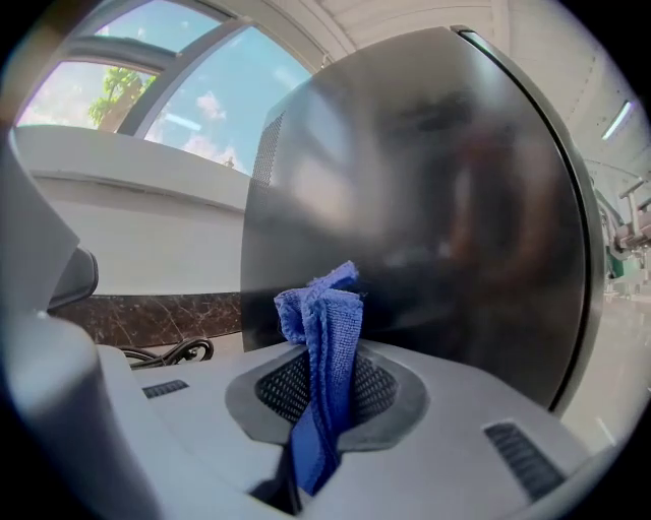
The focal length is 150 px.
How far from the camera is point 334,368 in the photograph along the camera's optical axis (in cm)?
7.4

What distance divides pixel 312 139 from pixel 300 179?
4.9 cm

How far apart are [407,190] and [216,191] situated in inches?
14.34

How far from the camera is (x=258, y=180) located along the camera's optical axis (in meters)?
0.201

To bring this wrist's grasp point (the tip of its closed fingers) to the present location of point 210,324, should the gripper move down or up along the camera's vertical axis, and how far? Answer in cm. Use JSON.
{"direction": "down", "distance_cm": 8.5}

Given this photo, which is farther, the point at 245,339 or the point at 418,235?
the point at 245,339

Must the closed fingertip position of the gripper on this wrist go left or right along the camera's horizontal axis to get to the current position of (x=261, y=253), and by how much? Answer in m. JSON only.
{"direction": "left", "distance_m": 0.077}

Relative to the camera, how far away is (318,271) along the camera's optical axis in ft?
0.426

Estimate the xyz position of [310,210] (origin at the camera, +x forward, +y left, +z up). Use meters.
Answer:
(0.137, 0.018, 0.048)

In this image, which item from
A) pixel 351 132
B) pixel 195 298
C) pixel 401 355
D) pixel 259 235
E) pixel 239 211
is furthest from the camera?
pixel 239 211

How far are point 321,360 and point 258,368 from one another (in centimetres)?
3.3

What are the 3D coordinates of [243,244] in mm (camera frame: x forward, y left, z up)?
(214, 131, 28)

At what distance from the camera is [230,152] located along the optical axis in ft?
2.020

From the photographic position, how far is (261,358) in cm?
7.0

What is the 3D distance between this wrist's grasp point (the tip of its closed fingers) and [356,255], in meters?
0.064

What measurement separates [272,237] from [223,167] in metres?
0.277

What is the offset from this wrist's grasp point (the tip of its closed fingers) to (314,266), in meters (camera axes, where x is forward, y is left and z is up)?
(0.026, 0.006, 0.049)

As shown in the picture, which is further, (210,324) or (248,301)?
(210,324)

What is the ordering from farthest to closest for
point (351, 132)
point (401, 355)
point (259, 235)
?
point (259, 235), point (351, 132), point (401, 355)

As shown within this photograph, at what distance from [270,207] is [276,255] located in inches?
2.44

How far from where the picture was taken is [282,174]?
16.7cm

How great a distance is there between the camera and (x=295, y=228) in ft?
0.484

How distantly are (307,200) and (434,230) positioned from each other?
110 mm

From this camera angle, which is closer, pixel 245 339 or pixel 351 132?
pixel 351 132

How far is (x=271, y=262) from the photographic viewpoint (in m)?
0.170

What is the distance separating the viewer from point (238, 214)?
343 millimetres

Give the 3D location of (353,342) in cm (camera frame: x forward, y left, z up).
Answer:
(7.4, -1.2, -4.2)
